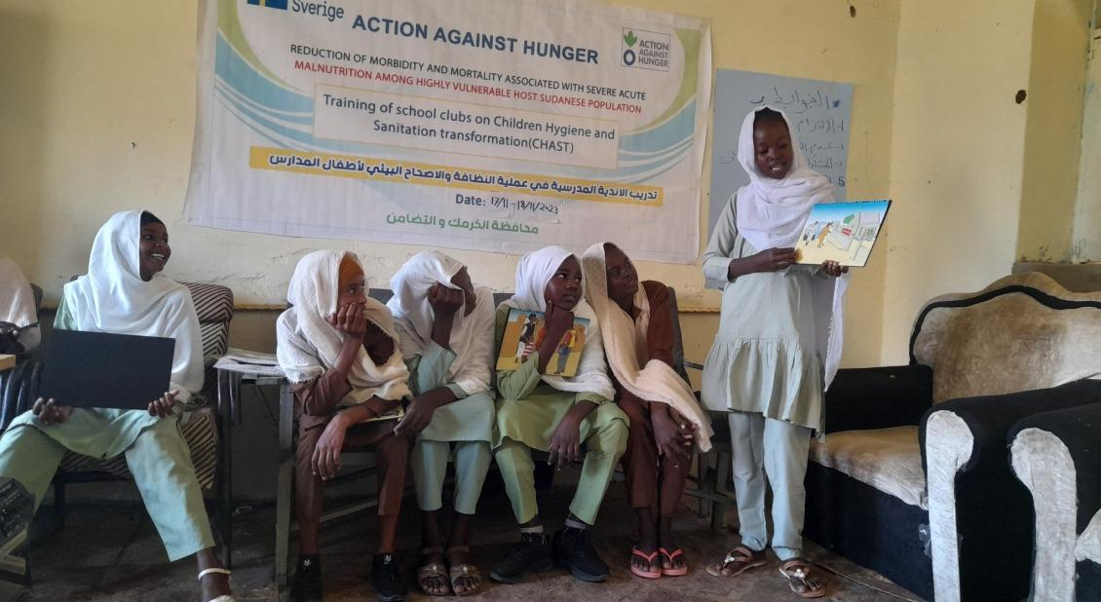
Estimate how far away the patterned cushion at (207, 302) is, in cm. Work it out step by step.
Endpoints: (181, 283), (231, 318)
True size ≈ 25.2 cm
Apparent size = √((231 - 181)² + (318 - 283)²) = 61 px
Focal length ≈ 730 px
Depth = focal length × true size / apparent size = 730 × 25.2 / 61 = 301.6 cm
